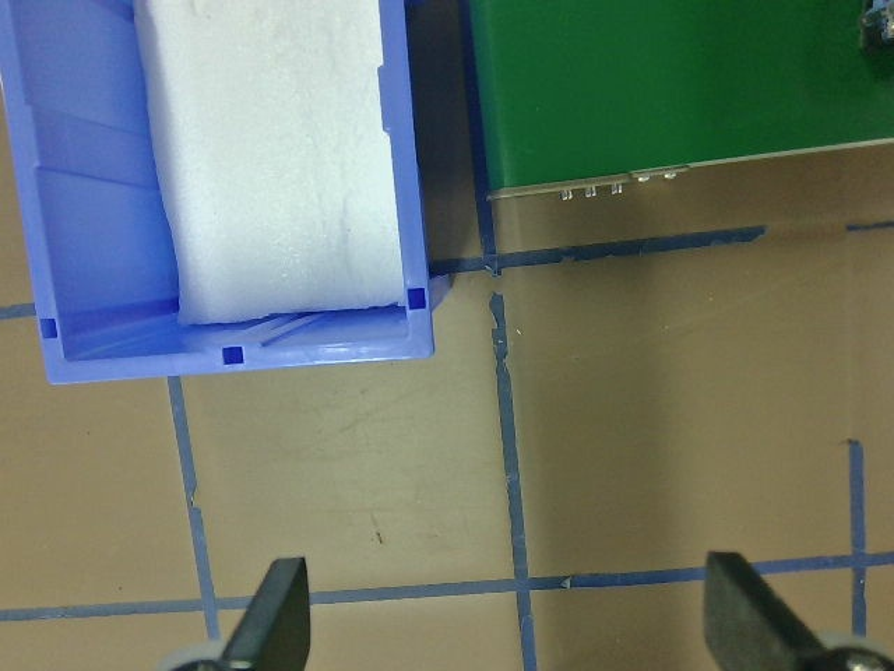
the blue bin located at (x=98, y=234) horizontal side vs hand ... Left
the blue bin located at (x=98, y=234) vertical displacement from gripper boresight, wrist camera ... 9.2 cm up
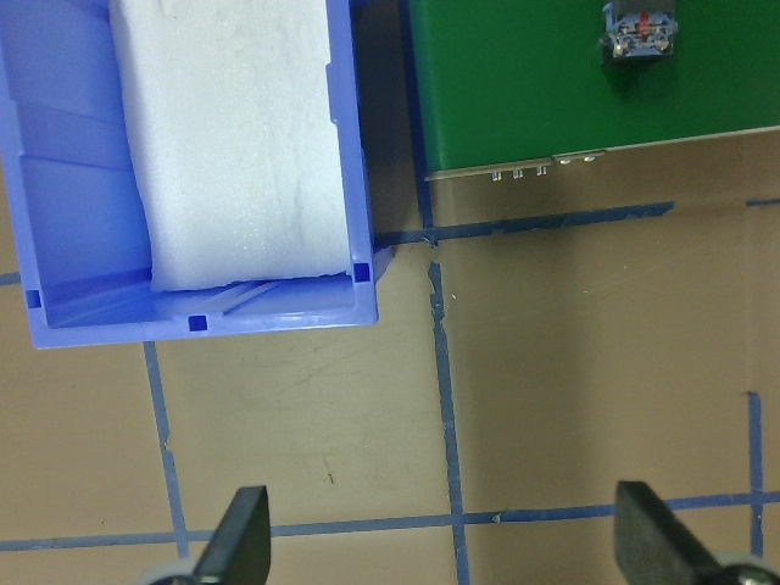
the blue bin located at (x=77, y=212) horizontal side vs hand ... Left
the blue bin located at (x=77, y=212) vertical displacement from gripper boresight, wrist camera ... 8.6 cm up
